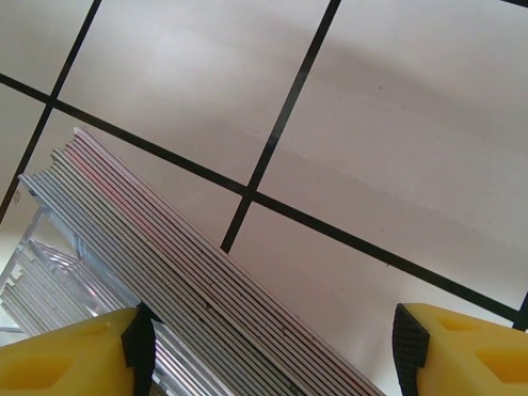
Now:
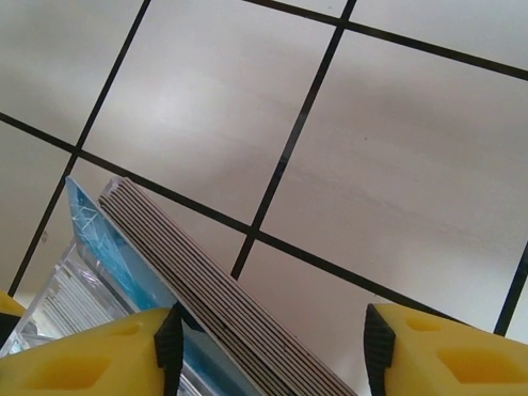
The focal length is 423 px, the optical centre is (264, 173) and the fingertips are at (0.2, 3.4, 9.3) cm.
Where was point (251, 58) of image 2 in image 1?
out of view
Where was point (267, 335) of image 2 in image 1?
[262, 317]
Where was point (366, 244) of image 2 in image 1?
[374, 210]
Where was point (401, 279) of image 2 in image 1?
[416, 247]
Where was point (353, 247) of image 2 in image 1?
[362, 211]
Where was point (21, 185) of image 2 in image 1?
out of view
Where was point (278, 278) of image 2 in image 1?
[278, 244]
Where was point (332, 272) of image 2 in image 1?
[338, 239]
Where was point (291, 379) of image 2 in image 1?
[292, 369]
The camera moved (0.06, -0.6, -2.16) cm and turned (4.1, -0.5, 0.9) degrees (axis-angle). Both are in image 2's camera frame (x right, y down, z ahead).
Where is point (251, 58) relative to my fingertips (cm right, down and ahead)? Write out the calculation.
Match in image 1: out of view, so can't triangulate
Estimated depth ≈ 19.4 cm
Right of the camera = (x − centre x) × depth / focal length = (251 − 264) × 19.4 / 423 = -0.6 cm
Down from the camera = (y − centre y) × depth / focal length = (58 − 173) × 19.4 / 423 = -5.3 cm
From the fingertips = (right, down, depth) − fingertips = (-0.6, -5.3, 19.4) − (0.2, 3.4, 9.3) = (-0.8, -8.7, 10.1) cm
Between the fingers? no
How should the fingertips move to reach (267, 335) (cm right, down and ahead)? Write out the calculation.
Match in image 1: (262, 317)
Lens distortion: too large to triangulate
Estimated depth ≈ 8.8 cm
Right of the camera = (x − centre x) × depth / focal length = (267 − 264) × 8.8 / 423 = 0.1 cm
Down from the camera = (y − centre y) × depth / focal length = (335 − 173) × 8.8 / 423 = 3.4 cm
From the fingertips = (right, down, depth) − fingertips = (0.1, 3.4, 8.8) − (0.2, 3.4, 9.3) = (-0.1, 0.0, -0.5) cm
Between the fingers? yes
